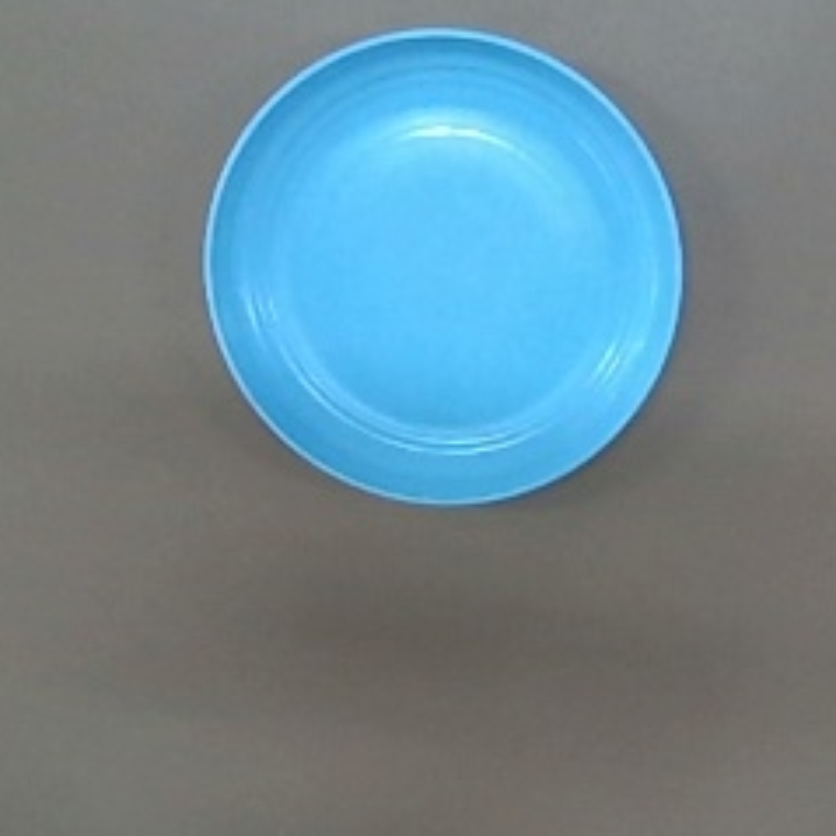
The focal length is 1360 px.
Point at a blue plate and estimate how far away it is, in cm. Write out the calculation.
Location: (445, 243)
Edges: (208, 267), (680, 267)
Size in the image = 680 - 208 = 472 px
Actual size ≈ 19.6 cm
Depth = focal length × actual size / size in the image = 1360 × 19.6 / 472 = 56.5 cm
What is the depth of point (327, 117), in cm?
55.7
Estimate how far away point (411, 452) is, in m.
0.59
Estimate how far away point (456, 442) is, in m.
0.59
